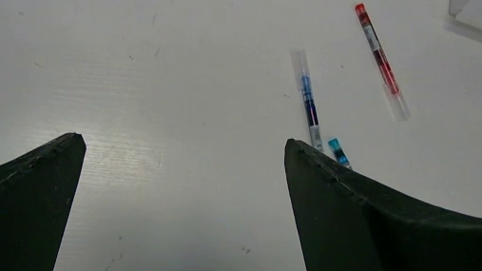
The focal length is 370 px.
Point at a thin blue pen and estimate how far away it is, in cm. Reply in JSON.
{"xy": [298, 56], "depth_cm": 40.7}
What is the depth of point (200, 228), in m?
0.348
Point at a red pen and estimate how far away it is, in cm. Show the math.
Pixel: (400, 109)
Opposite edges: (359, 4), (404, 119)
Size in pixels = √((404 − 359)² + (119 − 4)²) = 123 px
Physical size ≈ 14.0 cm
Distance from the camera = focal length × physical size / size in pixels = 370 × 14.0 / 123 = 42.1 cm
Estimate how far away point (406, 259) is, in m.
0.063
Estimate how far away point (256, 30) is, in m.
0.405
